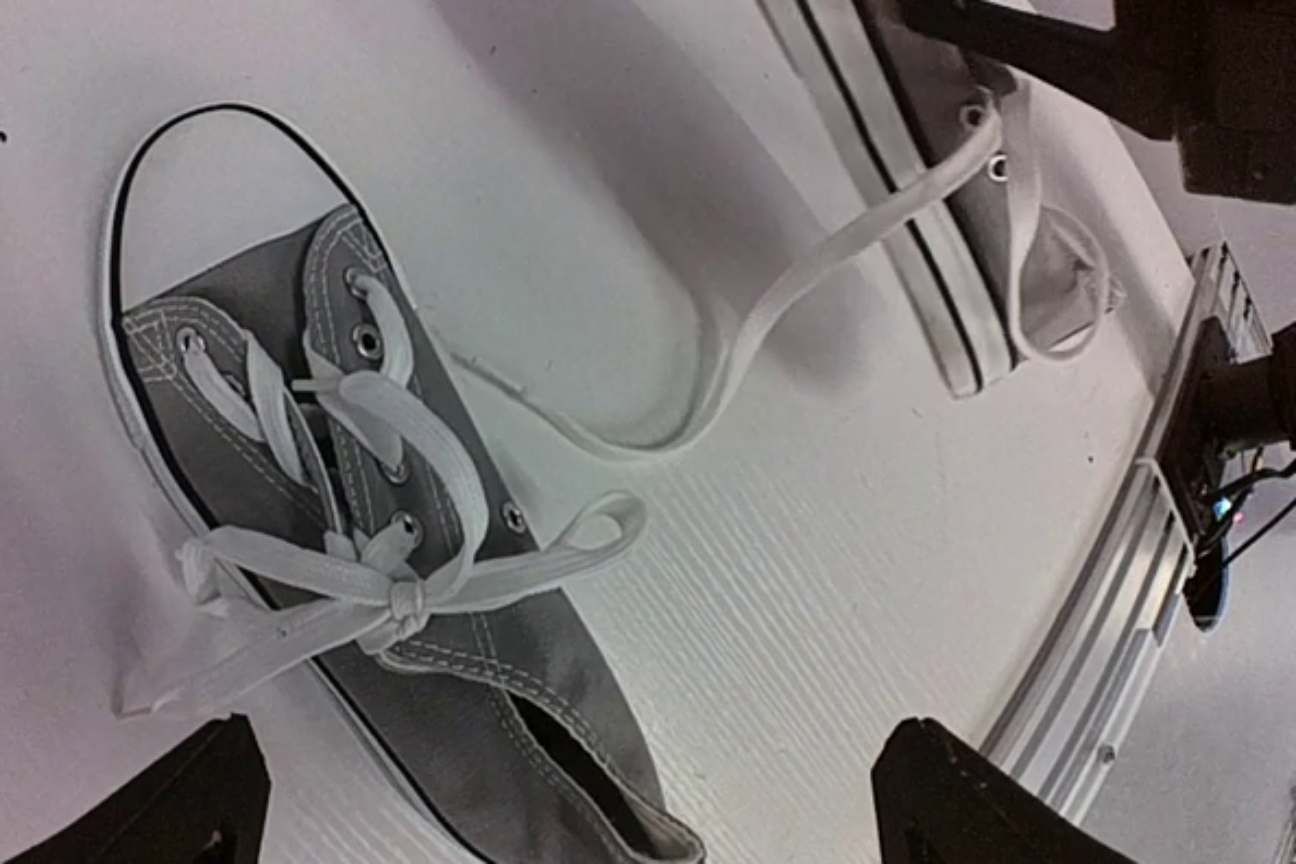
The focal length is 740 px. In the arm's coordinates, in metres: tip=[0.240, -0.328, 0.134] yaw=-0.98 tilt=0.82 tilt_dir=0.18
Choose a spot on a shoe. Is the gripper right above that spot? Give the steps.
Shoe: pixel (363, 546)
Spot straight below the gripper: (437, 689)
Error right in the picture ≈ -0.022 m
Error up in the picture ≈ 0.035 m
Picture right, in the arm's axes = (cos(yaw), sin(yaw)) = (cos(-0.98), sin(-0.98)) = (0.557, -0.830)
Picture up, in the arm's axes = (-sin(yaw), cos(yaw)) = (0.830, 0.557)
Move = error right × picture right + error up × picture up = -0.022 × (0.557, -0.830) + 0.035 × (0.830, 0.557) = (0.017, 0.038) m
Goal = tip + move = (0.240, -0.328) + (0.017, 0.038) = (0.257, -0.290) m
Distance to move = √(0.017² + 0.038²) = 0.042 m
Lined up (within 0.02 m)? 0.042 ≥ 0.02, so no
